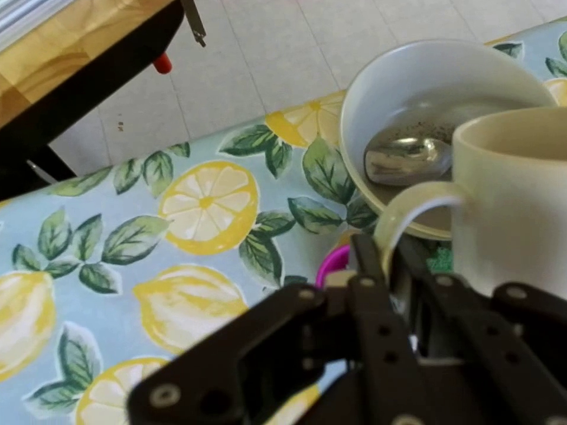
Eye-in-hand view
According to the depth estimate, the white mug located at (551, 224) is 128 mm from the camera.
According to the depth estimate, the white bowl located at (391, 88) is 318 mm from the camera.
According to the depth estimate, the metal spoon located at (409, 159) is 302 mm from the camera.
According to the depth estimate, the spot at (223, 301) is 308 mm from the camera.
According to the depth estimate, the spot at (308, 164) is 346 mm from the camera.
